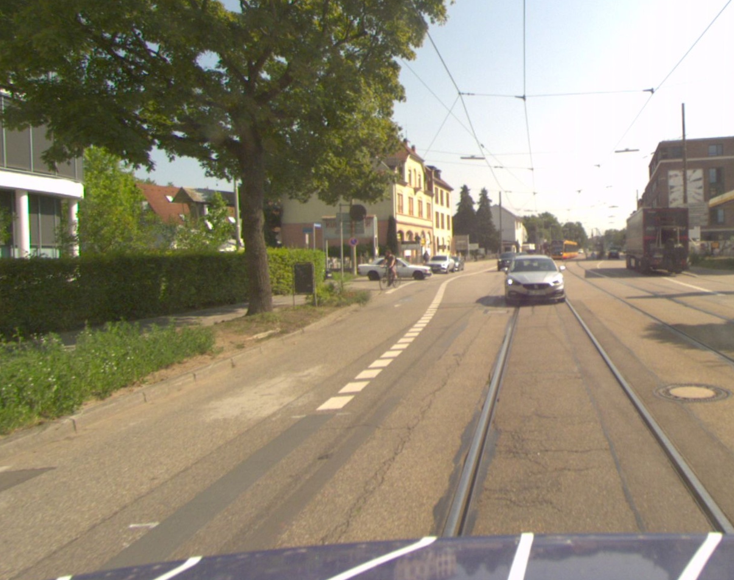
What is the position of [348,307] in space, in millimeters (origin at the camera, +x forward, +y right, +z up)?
(17370, -275, -528)

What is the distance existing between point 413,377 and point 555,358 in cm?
222

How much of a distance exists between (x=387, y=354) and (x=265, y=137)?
654 cm

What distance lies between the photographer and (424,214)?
69.3 metres

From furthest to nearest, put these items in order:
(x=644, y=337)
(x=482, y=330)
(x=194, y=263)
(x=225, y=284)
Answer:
(x=225, y=284)
(x=194, y=263)
(x=482, y=330)
(x=644, y=337)

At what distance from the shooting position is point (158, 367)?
859 cm

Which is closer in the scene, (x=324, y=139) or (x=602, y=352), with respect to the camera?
(x=602, y=352)

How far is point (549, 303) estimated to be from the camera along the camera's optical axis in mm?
16402

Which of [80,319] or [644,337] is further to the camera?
[80,319]

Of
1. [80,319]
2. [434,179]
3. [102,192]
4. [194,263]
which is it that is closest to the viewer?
[80,319]

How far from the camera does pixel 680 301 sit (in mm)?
14383

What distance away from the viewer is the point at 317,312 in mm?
15534

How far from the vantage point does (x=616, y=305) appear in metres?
14.5

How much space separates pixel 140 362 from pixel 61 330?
244 inches

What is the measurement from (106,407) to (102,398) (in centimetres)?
19

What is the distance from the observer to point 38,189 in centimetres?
2362

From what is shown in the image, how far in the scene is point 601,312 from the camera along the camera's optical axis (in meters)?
13.1

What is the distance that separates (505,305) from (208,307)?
29.2 ft

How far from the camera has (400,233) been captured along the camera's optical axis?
2394 inches

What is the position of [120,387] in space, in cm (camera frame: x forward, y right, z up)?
(779, -269, -112)

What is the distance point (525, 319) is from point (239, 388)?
709 centimetres

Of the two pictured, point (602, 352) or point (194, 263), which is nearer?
point (602, 352)

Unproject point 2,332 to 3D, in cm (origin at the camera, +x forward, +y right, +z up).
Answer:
(1245, -617, -72)
